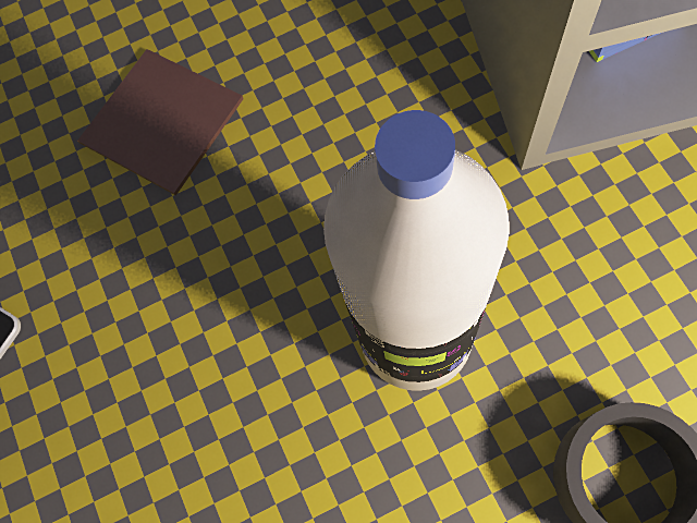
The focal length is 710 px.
Give the depth of the bottle seen at (416,250) relative to the camera. Answer in millimeters. Answer in JSON.
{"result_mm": 299}
please estimate depth for the tile seen at (161,121)
Answer in millimeters. Answer in JSON.
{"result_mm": 636}
distance from camera to the surface at (432,125), in millimeters? Answer in JSON.
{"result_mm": 267}
Which is farther away in this picture, the surface at (294,61) or the surface at (218,400)? Answer in JSON.
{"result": "surface at (294,61)"}
What depth does the camera see the surface at (143,95) at, in millimeters? Answer in JSON.
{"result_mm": 647}
please estimate depth for the surface at (375,186)
Answer in millimeters. Answer in JSON.
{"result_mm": 291}
What distance separates the surface at (359,149) from the camera, in millimeters? Answer in JSON.
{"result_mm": 615}
Tell me if the surface at (135,146) is beyond 320 mm from the camera. Answer in JSON.
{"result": true}
